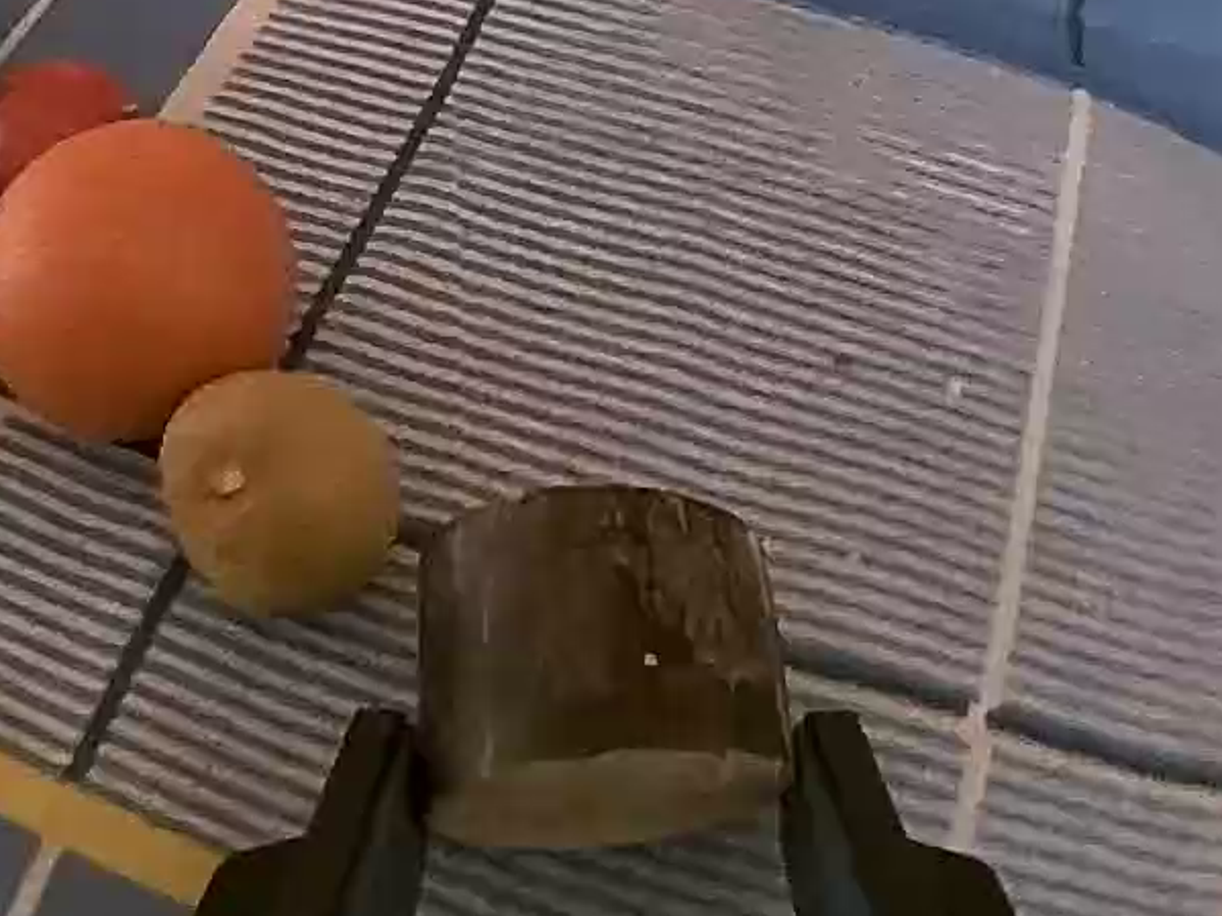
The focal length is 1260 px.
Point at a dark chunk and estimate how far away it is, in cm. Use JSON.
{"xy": [600, 690], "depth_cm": 10.3}
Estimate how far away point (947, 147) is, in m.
0.181
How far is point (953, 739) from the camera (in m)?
0.134
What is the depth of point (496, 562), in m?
0.111
